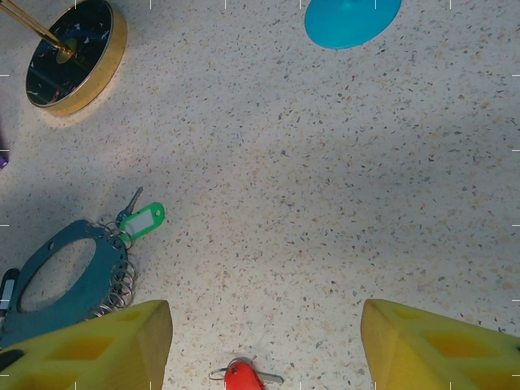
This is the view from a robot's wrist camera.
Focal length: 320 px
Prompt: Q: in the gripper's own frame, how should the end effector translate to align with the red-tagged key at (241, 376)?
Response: Move 14 mm left and 118 mm down to align with the red-tagged key at (241, 376).

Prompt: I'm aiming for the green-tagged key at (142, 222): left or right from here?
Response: Left, no doubt.

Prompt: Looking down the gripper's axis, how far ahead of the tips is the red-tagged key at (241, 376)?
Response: 62 mm along the approach axis.

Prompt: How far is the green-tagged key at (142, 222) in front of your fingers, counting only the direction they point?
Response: 174 mm along the approach axis.

